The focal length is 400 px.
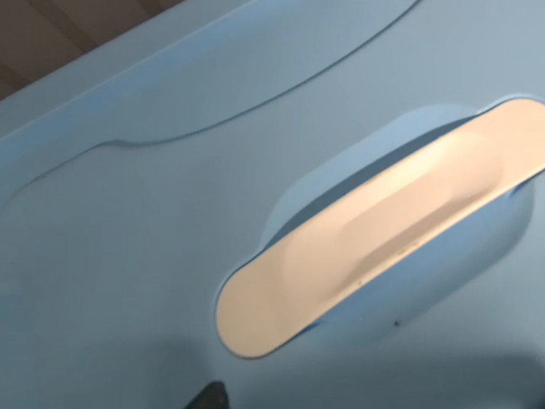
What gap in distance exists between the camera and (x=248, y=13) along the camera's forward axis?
0.530ft

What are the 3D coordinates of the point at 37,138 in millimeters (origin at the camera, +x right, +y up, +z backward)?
(-81, 24, -174)

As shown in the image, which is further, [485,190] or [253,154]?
[253,154]

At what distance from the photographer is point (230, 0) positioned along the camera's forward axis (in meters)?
0.163

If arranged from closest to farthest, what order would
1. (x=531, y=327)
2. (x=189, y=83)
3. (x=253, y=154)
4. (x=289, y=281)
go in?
(x=531, y=327)
(x=289, y=281)
(x=253, y=154)
(x=189, y=83)

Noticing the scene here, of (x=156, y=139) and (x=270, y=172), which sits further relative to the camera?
(x=156, y=139)

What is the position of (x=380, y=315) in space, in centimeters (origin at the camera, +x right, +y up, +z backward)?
(2.9, -2.7, -10.5)

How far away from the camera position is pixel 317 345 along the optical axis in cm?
10.9

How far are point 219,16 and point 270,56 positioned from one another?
1.06 inches

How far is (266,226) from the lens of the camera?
12.8 cm

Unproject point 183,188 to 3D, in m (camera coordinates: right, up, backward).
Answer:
(-0.027, 0.005, -0.145)

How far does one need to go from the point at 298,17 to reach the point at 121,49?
68mm

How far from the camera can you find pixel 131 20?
0.344 meters

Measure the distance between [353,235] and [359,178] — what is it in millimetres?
18

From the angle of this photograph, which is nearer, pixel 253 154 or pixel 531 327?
pixel 531 327

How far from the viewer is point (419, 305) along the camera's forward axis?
10.2 cm

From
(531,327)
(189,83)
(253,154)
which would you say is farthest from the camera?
(189,83)

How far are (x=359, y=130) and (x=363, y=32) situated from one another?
0.132 ft

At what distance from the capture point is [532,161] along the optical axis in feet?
0.333

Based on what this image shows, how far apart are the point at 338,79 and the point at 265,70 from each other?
0.093 feet

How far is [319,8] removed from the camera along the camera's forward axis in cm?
15.3

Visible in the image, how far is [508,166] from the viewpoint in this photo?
0.339ft

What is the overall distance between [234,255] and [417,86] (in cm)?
7.7
